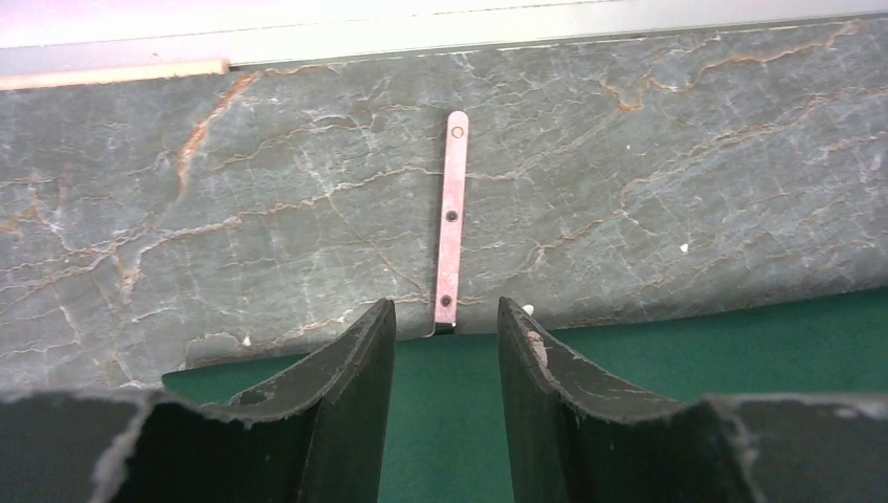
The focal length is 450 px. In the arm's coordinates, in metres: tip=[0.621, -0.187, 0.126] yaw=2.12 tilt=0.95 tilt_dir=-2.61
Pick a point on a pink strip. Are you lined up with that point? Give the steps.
Pink strip: pixel (458, 121)
Going straight down, the gripper lands at: (442, 298)
Gap right in the picture ≈ 0.009 m
Gap up in the picture ≈ 0.100 m
Picture right, in the arm's axes = (cos(yaw), sin(yaw)) = (cos(2.12), sin(2.12)) = (-0.522, 0.853)
Picture up, in the arm's axes = (-sin(yaw), cos(yaw)) = (-0.853, -0.522)
Move = gap right × picture right + gap up × picture up = 0.009 × (-0.522, 0.853) + 0.100 × (-0.853, -0.522) = (-0.090, -0.045) m
Goal = tip + move = (0.621, -0.187) + (-0.090, -0.045) = (0.531, -0.232) m
Length of the move = √((-0.090)² + (-0.045)²) = 0.101 m
Lined up (within 0.02 m)? 0.101 ≥ 0.02, so no
